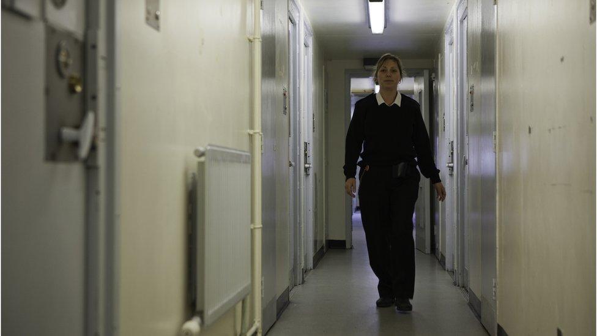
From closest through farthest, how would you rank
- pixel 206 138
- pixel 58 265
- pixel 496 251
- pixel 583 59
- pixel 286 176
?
1. pixel 58 265
2. pixel 583 59
3. pixel 206 138
4. pixel 496 251
5. pixel 286 176

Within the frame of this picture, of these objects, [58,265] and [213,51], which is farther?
[213,51]

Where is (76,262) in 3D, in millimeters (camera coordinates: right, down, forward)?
(-439, 186, 1239)

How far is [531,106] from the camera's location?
83.4 inches

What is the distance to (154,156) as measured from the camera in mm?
1645

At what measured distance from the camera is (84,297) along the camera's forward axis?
1278 millimetres

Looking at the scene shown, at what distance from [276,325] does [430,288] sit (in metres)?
1.46

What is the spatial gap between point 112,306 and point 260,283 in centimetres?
154

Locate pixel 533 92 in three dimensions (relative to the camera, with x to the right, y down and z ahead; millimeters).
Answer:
(787, -254, 2107)

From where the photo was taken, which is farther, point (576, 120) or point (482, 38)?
point (482, 38)

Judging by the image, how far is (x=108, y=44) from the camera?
4.31ft

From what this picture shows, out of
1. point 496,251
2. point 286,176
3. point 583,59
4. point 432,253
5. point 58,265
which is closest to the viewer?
point 58,265

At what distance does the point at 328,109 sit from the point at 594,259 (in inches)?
210

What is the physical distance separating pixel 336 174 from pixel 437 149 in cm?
131

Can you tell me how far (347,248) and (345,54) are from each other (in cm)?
205

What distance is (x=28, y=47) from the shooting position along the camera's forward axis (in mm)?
1070

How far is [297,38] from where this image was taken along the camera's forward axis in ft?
14.9

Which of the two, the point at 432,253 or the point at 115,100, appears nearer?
the point at 115,100

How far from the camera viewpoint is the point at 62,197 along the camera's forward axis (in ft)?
3.86

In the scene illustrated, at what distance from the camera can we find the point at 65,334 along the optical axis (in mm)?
1206

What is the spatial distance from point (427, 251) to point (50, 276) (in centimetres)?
543

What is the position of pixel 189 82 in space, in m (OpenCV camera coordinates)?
(-0.34, -0.26, 1.93)

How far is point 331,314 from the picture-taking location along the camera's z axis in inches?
138
